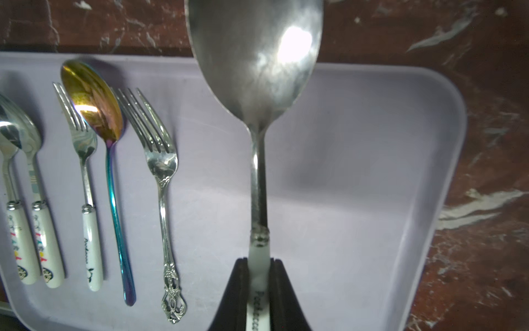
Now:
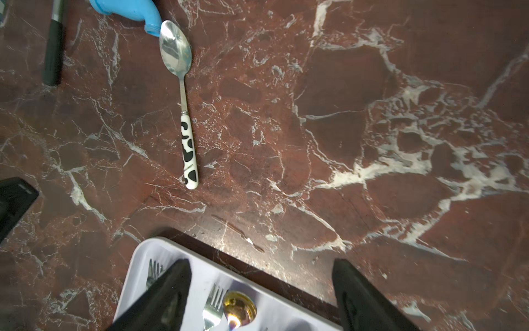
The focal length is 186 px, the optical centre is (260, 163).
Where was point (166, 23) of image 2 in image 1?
out of view
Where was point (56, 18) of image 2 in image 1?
out of view
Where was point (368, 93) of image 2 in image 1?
out of view
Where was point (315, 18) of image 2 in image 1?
out of view
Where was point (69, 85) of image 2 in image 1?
out of view
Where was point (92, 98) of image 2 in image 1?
out of view
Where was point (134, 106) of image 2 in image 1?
out of view
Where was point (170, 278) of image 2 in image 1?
on the gripper
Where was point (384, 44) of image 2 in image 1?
out of view
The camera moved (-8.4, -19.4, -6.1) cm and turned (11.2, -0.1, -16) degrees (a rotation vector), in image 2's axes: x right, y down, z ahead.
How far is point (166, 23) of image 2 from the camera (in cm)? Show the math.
Match in image 1: out of view, so can't triangulate
Depth by eye ≈ 21.0 cm
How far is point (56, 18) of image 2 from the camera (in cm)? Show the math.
Match in image 1: out of view, so can't triangulate
Depth by eye ≈ 25.2 cm
